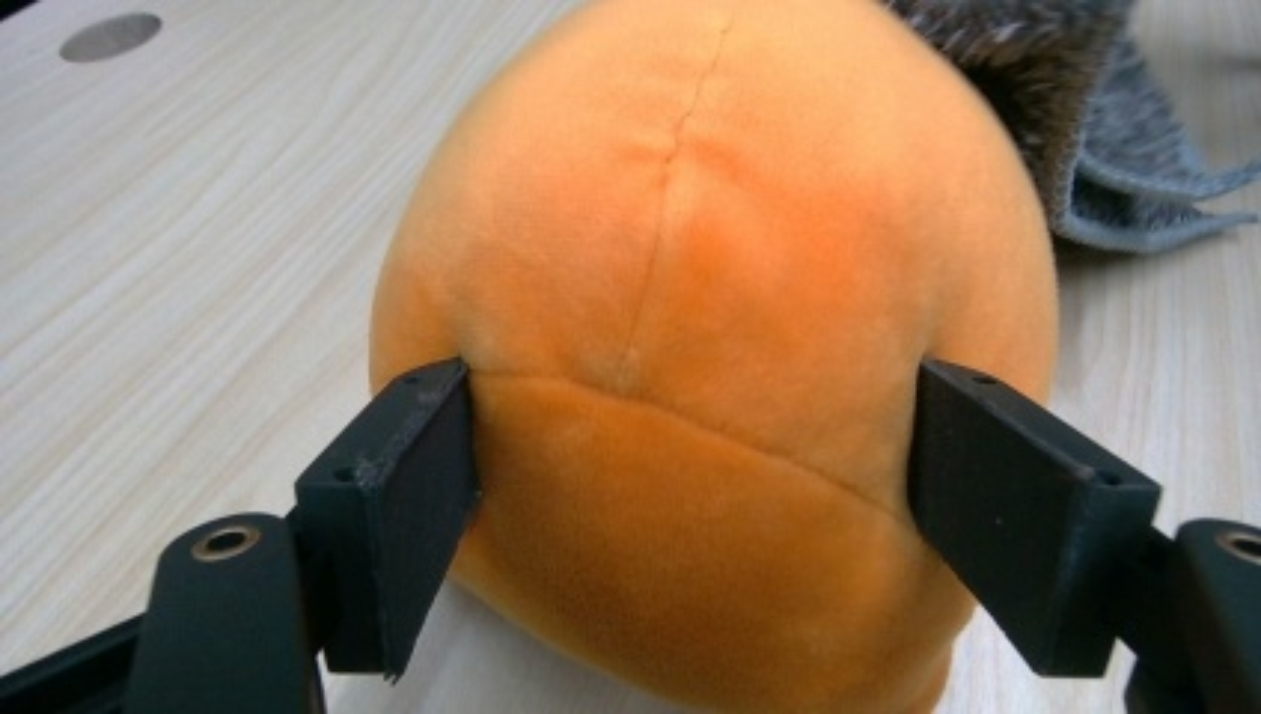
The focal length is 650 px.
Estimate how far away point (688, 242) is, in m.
0.08
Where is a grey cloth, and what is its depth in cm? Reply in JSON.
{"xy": [1045, 52], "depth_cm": 15.1}
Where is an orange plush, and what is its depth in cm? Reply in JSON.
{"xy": [724, 221], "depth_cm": 8.1}
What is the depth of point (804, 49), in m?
0.09
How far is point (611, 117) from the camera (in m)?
0.09
